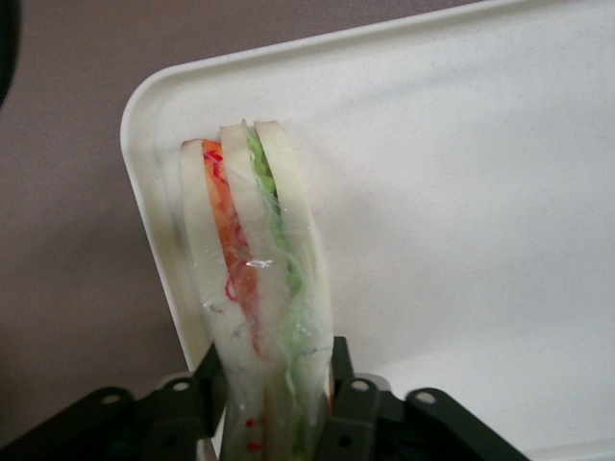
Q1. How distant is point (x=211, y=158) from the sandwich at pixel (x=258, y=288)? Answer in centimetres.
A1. Approximately 5.8 cm.

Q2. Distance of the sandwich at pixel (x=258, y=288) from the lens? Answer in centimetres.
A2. It's about 12.3 cm away.

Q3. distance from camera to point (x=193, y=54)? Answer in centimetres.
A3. Depth: 17.5 cm.

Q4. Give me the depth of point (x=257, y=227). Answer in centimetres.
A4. Its depth is about 13.2 cm.

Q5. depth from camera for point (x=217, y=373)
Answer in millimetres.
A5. Estimated at 131 mm.

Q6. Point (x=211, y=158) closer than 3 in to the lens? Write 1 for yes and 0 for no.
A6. 0

